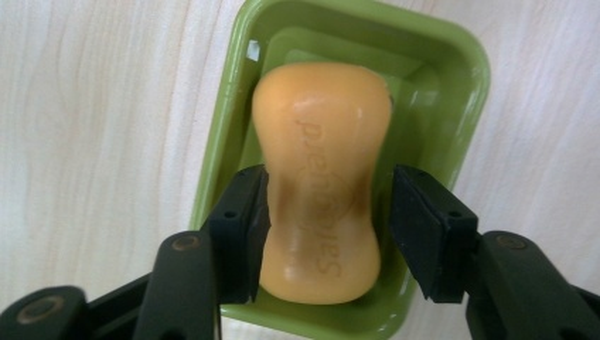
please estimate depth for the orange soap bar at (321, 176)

8.8 cm

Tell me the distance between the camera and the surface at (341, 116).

8.5 cm

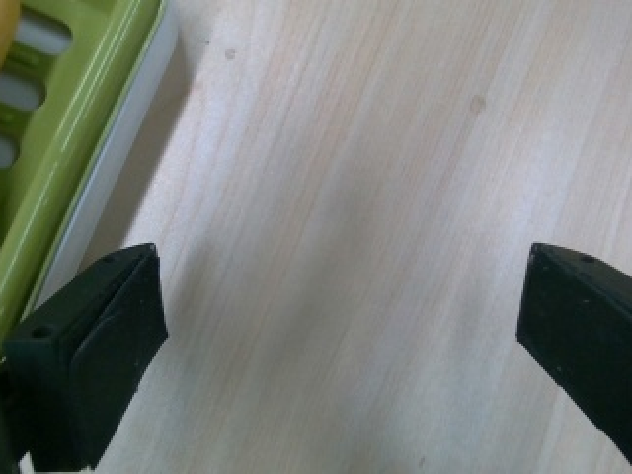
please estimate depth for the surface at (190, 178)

13.0 cm

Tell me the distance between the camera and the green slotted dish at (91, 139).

9.5 cm

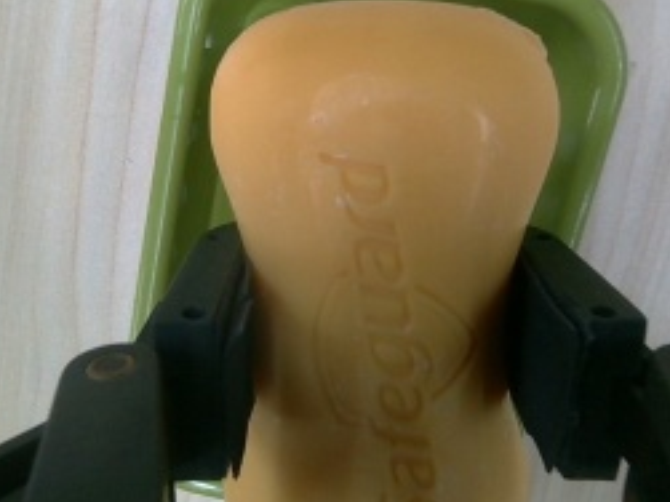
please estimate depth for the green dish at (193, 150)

12.5 cm

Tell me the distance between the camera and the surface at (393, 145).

7.4 cm

